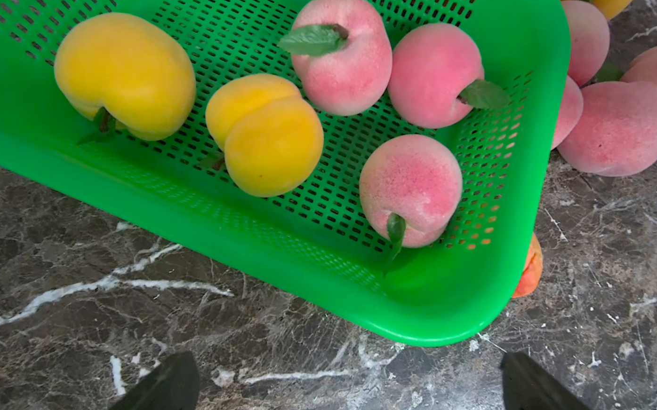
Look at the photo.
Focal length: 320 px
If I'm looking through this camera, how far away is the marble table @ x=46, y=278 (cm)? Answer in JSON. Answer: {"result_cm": 25.2}
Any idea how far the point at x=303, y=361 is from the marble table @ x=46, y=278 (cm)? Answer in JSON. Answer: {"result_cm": 20.1}
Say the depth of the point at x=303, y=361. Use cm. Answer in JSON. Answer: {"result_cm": 25.5}
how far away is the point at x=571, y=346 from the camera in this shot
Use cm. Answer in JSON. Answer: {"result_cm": 27.2}
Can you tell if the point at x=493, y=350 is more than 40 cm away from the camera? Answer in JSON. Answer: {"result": false}
